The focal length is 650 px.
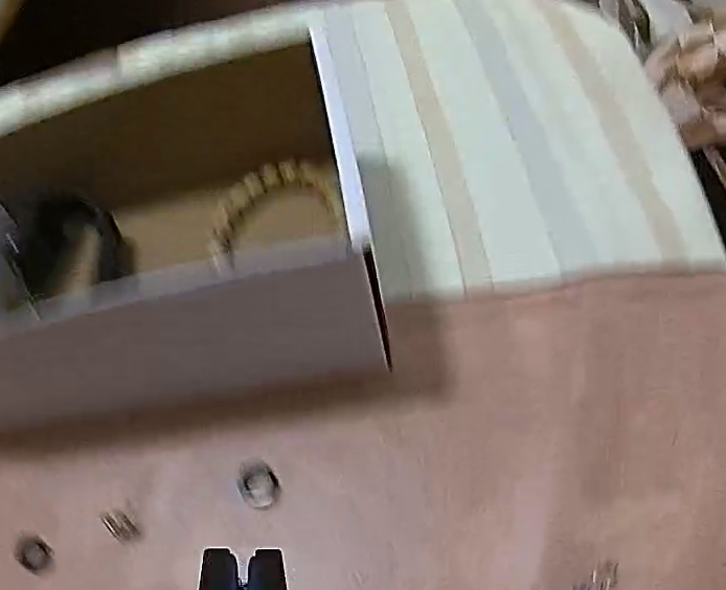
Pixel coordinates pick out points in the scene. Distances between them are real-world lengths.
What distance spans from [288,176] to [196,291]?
0.389ft

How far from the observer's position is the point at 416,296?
0.249 metres

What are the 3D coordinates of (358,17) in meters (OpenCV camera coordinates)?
(0.003, -0.170, 0.369)

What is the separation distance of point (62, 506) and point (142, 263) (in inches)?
4.49

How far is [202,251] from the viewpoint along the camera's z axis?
0.904 ft

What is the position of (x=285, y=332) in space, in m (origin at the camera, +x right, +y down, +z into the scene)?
(-0.025, 0.012, 0.203)

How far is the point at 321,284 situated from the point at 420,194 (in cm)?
10.9

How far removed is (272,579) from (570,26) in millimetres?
325

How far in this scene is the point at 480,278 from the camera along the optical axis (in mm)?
250

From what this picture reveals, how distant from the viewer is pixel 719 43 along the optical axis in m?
0.542

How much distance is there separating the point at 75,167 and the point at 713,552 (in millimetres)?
303

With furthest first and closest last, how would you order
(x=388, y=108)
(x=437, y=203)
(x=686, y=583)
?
(x=388, y=108), (x=437, y=203), (x=686, y=583)

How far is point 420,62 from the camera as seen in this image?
0.333 meters

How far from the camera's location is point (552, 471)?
0.202 m

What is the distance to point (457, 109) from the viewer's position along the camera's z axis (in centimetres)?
30.8

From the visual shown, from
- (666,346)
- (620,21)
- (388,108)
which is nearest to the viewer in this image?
(666,346)

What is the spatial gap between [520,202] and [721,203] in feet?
1.469

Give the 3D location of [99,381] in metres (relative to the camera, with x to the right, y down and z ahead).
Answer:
(-0.093, 0.029, 0.213)

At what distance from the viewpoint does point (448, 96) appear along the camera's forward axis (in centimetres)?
31.4

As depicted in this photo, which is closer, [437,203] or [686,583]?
[686,583]

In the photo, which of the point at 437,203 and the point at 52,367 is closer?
the point at 52,367

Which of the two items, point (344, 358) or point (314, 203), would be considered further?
point (314, 203)

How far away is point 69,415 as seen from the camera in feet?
0.759
